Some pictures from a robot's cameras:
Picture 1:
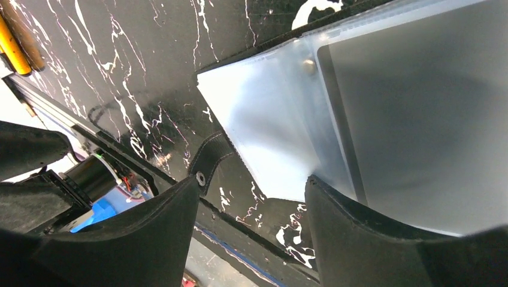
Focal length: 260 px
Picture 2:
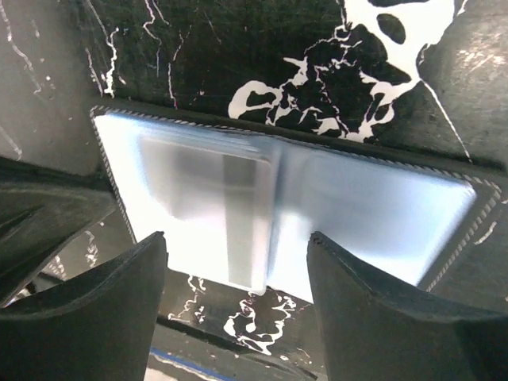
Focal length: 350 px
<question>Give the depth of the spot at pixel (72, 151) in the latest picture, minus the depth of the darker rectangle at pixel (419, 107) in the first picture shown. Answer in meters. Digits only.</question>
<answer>0.079</answer>
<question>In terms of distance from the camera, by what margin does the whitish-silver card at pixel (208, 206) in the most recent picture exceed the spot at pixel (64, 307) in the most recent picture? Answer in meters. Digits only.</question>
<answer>0.091</answer>
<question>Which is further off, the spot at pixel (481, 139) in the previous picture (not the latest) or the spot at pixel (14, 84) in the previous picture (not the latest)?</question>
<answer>spot at pixel (14, 84) in the previous picture (not the latest)</answer>
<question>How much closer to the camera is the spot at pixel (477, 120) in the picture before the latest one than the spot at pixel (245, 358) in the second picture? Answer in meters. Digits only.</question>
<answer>0.207</answer>
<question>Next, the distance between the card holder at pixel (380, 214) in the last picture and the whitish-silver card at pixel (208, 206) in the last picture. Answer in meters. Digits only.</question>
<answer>0.073</answer>
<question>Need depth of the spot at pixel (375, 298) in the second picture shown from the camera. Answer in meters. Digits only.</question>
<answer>0.079</answer>
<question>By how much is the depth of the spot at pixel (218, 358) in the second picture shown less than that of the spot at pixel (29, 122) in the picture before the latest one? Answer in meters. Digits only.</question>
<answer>0.264</answer>
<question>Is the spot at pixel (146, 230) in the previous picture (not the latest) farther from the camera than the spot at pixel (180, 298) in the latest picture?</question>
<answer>No.</answer>
